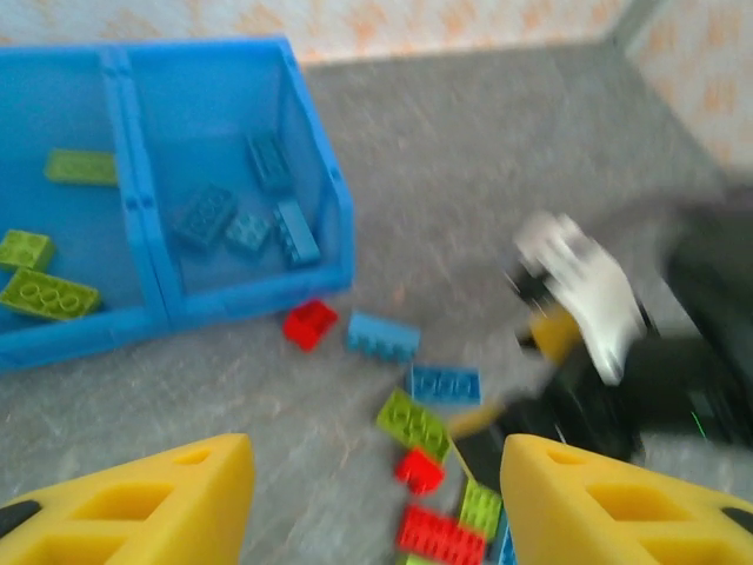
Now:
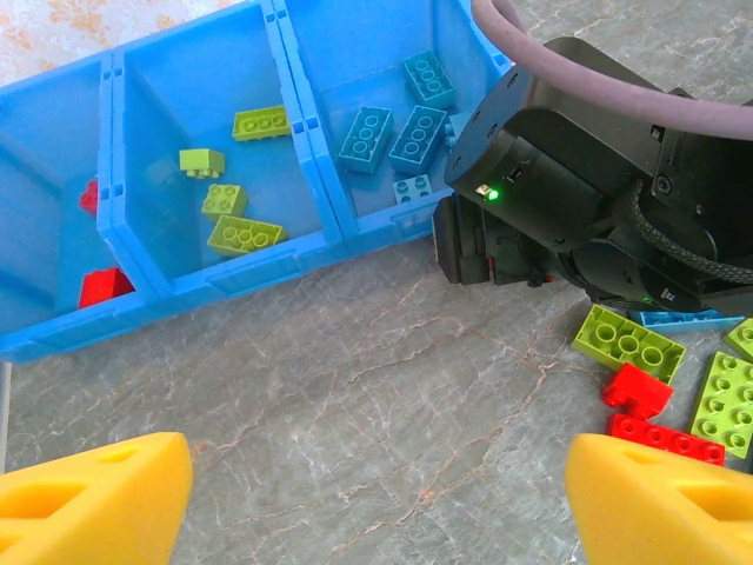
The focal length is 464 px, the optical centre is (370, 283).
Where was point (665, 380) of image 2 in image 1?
[440, 461]
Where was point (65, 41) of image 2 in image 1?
out of view
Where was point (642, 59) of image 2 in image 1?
[447, 177]
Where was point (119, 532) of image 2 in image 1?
on the gripper
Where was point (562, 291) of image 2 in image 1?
[370, 375]
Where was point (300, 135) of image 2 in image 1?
[132, 212]
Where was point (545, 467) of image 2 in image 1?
[342, 541]
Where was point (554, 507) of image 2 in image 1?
out of view
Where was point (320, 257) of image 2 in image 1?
[139, 331]
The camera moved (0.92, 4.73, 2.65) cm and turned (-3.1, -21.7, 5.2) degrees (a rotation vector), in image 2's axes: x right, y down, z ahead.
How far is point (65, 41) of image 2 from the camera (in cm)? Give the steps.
In image 1: out of view, so can't triangulate
Depth by eye ≈ 50.8 cm
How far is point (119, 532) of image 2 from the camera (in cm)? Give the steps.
In image 1: it moves with the camera, so can't triangulate
Depth by eye ≈ 7.0 cm
